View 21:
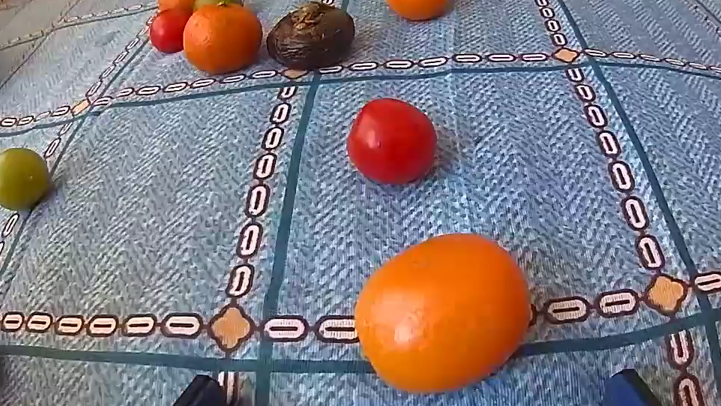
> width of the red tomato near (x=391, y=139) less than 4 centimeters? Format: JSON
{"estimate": true}
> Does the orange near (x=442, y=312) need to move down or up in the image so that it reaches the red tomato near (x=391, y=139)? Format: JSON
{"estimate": "up"}
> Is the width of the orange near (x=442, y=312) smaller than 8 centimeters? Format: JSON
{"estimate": true}
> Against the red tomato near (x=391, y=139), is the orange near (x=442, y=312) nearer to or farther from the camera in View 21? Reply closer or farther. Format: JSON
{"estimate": "closer"}
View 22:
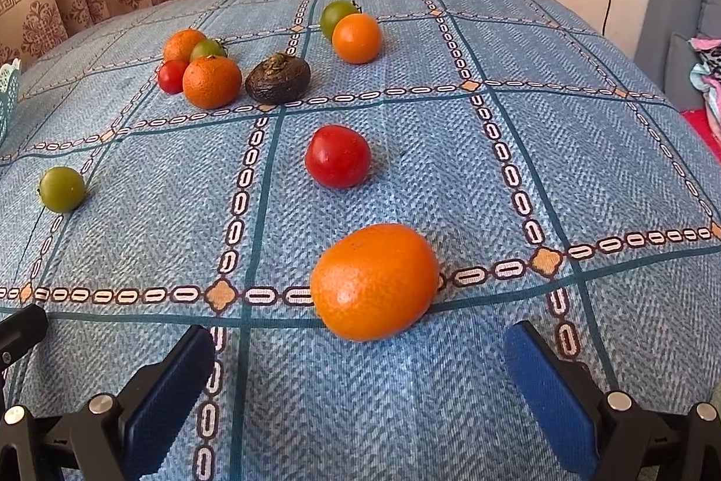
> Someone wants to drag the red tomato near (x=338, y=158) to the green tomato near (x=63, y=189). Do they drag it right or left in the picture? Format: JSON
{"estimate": "left"}
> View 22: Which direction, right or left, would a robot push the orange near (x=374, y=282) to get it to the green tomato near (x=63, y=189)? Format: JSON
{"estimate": "left"}
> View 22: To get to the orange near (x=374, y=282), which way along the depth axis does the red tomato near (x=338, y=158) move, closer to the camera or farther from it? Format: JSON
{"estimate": "closer"}
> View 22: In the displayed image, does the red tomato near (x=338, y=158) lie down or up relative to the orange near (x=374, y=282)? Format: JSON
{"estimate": "up"}
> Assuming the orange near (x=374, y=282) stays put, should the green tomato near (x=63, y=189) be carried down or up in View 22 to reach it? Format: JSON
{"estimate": "down"}
